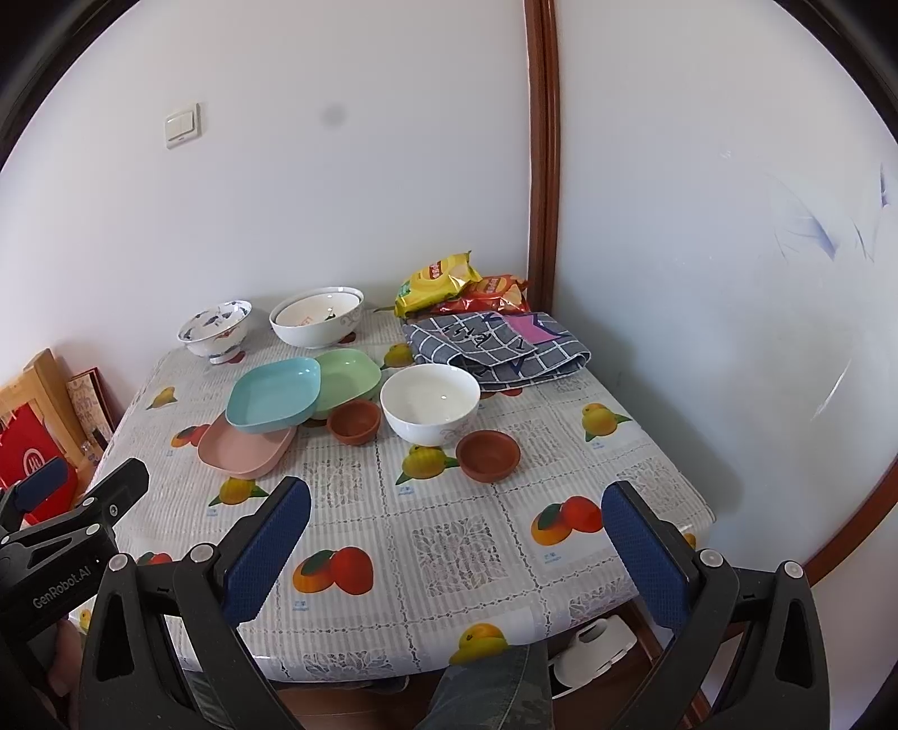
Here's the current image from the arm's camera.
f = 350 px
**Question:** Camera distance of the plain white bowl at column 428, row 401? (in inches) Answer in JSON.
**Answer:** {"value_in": 18.1}

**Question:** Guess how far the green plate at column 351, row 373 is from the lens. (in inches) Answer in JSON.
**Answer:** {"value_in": 21.8}

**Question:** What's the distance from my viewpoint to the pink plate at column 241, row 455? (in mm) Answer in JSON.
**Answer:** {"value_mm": 399}

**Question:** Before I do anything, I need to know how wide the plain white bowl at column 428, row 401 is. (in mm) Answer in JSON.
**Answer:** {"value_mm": 117}

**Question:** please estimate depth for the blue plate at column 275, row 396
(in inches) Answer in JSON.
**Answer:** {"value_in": 18.0}

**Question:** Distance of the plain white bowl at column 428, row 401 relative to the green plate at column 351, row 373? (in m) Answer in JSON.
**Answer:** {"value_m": 0.170}

